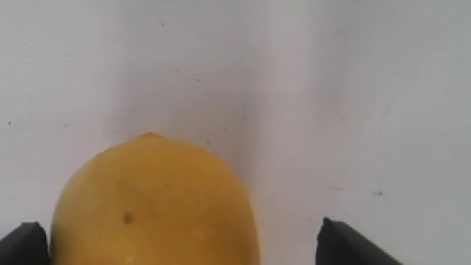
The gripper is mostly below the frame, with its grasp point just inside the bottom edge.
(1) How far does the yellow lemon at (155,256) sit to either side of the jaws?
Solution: left: 0.6 centimetres
